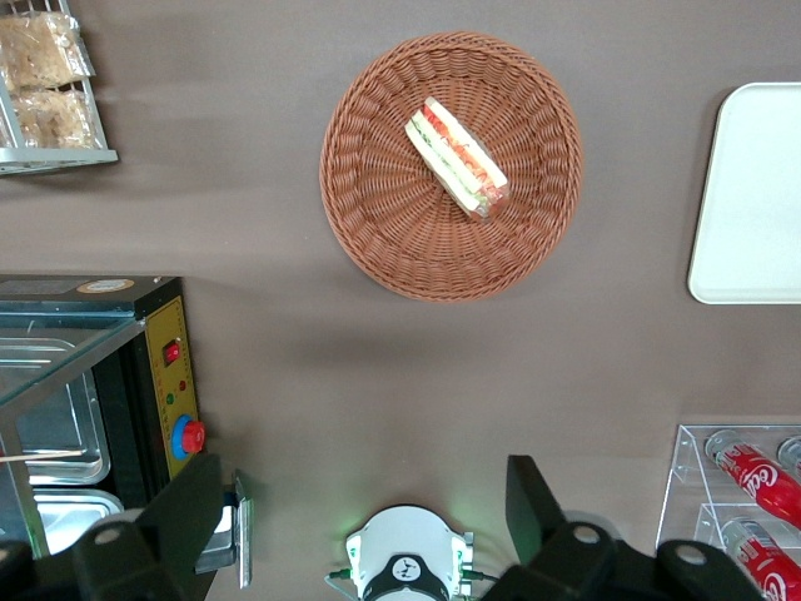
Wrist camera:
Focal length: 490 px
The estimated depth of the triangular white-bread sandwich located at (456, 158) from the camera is 0.498 metres.
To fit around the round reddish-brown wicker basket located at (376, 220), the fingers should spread 0.290 metres.
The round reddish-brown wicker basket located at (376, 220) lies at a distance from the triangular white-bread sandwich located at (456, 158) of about 0.146 metres.
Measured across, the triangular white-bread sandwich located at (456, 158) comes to 0.054 metres.
